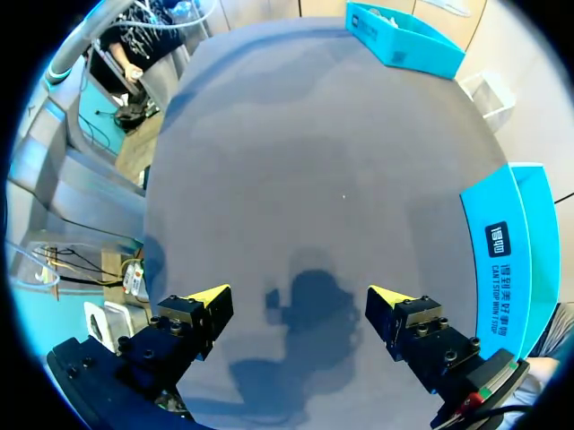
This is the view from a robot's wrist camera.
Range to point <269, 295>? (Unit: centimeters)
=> 26 cm
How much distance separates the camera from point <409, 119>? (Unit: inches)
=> 12 in
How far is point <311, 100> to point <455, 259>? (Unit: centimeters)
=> 42 cm
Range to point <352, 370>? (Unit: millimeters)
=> 222 mm
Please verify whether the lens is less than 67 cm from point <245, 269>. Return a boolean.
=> true
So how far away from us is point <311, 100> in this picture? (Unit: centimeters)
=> 34 cm
